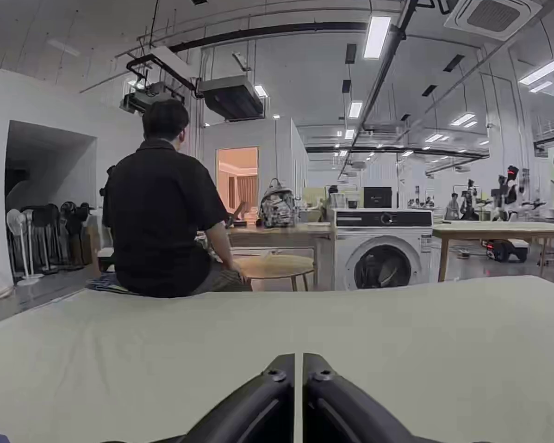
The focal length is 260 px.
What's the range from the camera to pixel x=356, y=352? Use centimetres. Approximately 50.7 centimetres
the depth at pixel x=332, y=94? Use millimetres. Approximately 8139 millimetres
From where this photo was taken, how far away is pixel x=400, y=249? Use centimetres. Approximately 140.4 centimetres
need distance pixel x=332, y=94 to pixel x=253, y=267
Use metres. Approximately 8.058 metres
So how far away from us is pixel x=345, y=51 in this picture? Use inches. Approximately 243.6 inches
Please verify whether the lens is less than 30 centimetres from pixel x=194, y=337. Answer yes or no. No
